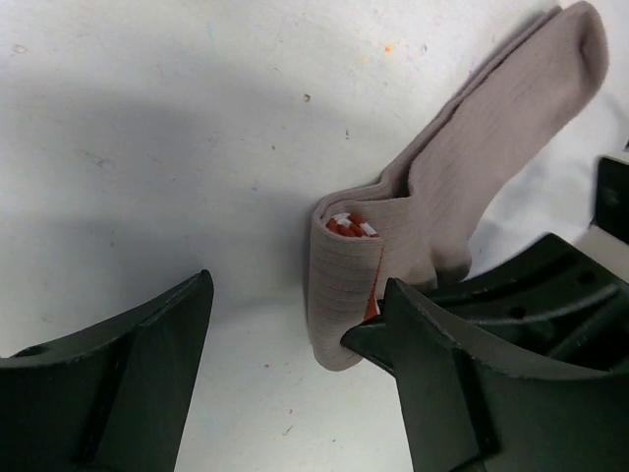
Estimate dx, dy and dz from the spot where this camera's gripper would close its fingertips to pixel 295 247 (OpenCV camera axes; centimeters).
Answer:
(-0.2, -1.4, 2.3)

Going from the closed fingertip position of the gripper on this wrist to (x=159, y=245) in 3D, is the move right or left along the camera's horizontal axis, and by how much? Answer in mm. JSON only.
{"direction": "left", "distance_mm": 49}

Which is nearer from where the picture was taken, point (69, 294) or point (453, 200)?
point (69, 294)

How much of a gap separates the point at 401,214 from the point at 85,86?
0.135 metres

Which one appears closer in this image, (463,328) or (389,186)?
(463,328)

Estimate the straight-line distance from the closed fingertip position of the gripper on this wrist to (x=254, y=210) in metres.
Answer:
0.034

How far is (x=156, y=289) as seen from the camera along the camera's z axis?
143 millimetres

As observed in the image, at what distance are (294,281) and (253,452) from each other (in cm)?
10.5

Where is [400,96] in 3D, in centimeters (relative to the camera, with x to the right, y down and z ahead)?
(3.9, -6.4, 17.3)

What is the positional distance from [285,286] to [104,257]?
0.077 meters

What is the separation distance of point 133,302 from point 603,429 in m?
0.138

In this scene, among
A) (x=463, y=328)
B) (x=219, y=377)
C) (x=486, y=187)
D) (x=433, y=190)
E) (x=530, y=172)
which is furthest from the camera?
(x=530, y=172)

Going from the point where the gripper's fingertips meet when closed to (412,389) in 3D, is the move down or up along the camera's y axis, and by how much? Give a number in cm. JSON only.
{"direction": "down", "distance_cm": 2.5}

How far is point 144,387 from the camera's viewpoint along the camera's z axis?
92 mm

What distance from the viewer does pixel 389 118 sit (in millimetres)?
174

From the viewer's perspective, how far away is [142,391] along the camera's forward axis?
9.0 centimetres

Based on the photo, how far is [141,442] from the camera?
90 millimetres

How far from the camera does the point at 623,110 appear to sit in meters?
0.304

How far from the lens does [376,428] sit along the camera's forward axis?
27.8cm

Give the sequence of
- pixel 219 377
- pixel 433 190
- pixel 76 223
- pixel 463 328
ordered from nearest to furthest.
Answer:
pixel 463 328 → pixel 76 223 → pixel 219 377 → pixel 433 190

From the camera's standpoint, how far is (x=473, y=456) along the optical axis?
0.236ft

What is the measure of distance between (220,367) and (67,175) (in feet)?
0.339

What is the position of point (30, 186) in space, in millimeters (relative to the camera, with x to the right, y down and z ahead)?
(-81, -15, 110)

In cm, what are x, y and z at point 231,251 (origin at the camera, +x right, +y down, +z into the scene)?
(-3.3, 0.5, 15.5)

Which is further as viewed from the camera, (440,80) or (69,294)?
(440,80)

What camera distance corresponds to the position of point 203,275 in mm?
143

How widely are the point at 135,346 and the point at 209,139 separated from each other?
75mm
